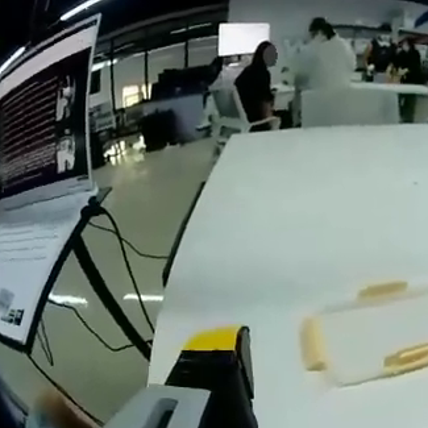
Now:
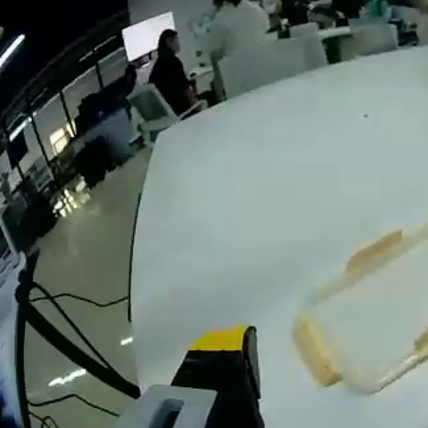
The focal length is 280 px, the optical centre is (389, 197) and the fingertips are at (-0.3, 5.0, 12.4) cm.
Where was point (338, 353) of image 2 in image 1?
[328, 351]
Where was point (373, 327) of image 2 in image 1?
[361, 342]
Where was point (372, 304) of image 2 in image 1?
[365, 327]
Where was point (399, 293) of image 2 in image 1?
[389, 325]
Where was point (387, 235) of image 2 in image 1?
[396, 281]
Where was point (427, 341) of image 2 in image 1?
[394, 362]
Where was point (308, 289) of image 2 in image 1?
[318, 302]
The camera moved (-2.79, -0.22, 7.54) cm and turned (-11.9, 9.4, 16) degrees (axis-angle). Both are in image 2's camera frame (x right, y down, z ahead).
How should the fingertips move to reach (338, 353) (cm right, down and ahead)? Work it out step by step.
Match in image 1: (328, 351)
Lens distortion: too large to triangulate
Depth ≈ 20.0 cm
Right of the camera ≈ -4.1 cm
Down from the camera ≈ 12.7 cm
Offset = (right, down, depth) − fingertips = (-4.1, 12.7, 20.0) − (-0.3, 5.0, 12.4) = (-3.8, 7.7, 7.6) cm
If I closed now, would that point be between the fingertips? no
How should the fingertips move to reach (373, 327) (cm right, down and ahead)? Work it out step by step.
Match in image 1: (361, 342)
Lens distortion: too large to triangulate
Depth ≈ 21.8 cm
Right of the camera ≈ -1.3 cm
Down from the camera ≈ 10.9 cm
Offset = (right, down, depth) − fingertips = (-1.3, 10.9, 21.8) − (-0.3, 5.0, 12.4) = (-1.0, 5.9, 9.4) cm
If I closed now, would that point be between the fingertips? no
